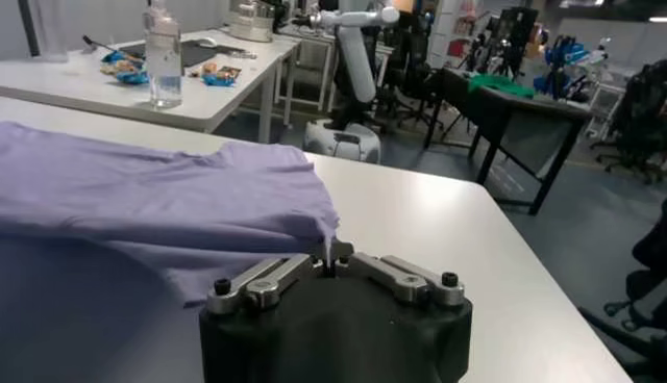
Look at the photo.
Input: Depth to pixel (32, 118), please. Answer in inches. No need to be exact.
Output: 25
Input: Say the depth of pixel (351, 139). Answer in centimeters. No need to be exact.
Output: 242
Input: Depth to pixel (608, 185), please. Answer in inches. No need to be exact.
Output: 135
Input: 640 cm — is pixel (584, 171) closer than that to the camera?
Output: yes
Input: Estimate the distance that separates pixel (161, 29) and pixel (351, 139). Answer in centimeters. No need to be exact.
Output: 175
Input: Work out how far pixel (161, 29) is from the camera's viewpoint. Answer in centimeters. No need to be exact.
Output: 73
